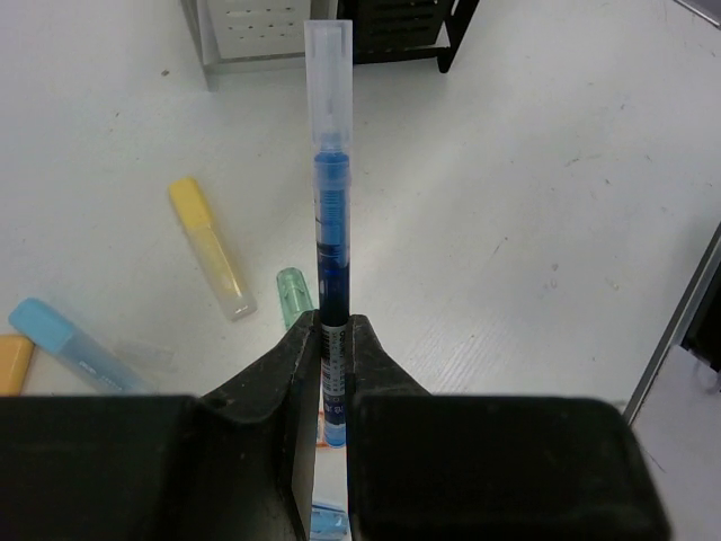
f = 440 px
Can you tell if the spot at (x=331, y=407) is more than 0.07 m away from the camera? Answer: Yes.
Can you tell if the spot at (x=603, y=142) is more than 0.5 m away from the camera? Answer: No.
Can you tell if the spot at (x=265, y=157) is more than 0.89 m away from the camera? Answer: No.
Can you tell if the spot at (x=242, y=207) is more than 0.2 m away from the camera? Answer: Yes.
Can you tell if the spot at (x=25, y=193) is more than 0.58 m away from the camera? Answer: No.
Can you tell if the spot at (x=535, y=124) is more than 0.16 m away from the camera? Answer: Yes.
